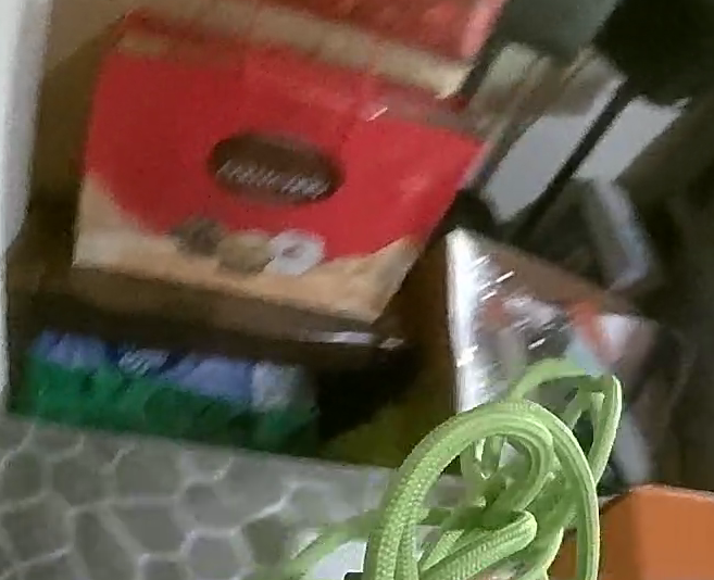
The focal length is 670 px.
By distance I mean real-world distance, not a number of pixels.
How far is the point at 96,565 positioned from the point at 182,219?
0.383m

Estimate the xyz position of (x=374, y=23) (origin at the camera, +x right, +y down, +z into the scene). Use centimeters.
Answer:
(1.3, -24.5, 58.0)

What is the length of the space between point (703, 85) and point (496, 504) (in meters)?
0.893

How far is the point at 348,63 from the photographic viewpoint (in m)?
0.583

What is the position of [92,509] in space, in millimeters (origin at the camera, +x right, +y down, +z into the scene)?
(-126, 99, 288)

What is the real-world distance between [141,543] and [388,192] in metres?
0.399

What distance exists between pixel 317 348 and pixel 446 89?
28.9cm

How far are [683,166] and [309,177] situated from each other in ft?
2.531

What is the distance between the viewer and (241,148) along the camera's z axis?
1.808ft

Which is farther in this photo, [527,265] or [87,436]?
[527,265]

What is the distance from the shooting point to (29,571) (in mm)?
255

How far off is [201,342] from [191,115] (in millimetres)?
239

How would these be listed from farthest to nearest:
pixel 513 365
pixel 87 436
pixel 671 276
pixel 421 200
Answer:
pixel 671 276, pixel 513 365, pixel 421 200, pixel 87 436

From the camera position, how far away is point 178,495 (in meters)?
0.309

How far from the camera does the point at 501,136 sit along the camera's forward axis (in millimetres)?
1105

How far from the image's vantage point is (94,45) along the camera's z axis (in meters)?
0.555

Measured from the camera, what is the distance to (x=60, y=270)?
61.7 centimetres

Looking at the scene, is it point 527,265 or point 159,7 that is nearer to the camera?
point 159,7

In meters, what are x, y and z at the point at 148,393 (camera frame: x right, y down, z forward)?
(-0.221, 0.103, 0.681)

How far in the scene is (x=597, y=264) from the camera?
3.345ft

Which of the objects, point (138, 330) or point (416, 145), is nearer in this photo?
point (416, 145)

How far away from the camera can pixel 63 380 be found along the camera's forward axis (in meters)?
0.631

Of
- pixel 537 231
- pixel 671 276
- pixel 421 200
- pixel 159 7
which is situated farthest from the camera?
pixel 537 231
